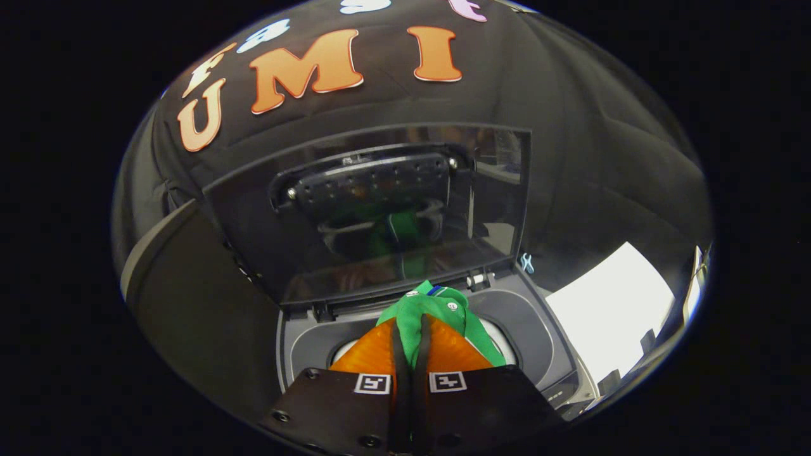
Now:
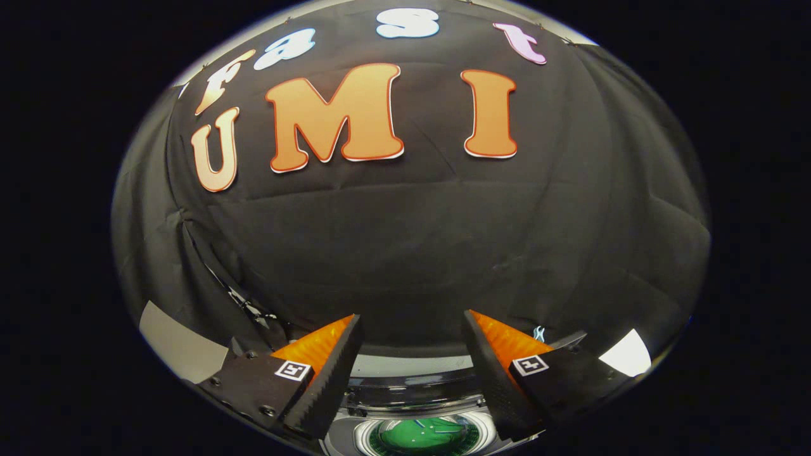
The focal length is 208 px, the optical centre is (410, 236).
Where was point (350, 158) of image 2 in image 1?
[319, 91]
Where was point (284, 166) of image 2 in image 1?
[263, 108]
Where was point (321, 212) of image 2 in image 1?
[295, 138]
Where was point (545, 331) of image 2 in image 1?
[532, 259]
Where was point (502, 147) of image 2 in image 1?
[448, 74]
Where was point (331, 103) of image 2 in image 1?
[303, 58]
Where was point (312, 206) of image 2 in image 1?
[287, 135]
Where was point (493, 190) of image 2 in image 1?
[445, 105]
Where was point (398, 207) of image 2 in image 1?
[361, 123]
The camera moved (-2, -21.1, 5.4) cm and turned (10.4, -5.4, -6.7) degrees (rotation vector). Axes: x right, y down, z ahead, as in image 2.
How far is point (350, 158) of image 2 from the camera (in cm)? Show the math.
In image 1: (319, 91)
Lens distortion: too large to triangulate
Depth ≈ 47.6 cm
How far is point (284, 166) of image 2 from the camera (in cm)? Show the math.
In image 1: (263, 108)
Lens distortion: too large to triangulate
Depth ≈ 46.9 cm
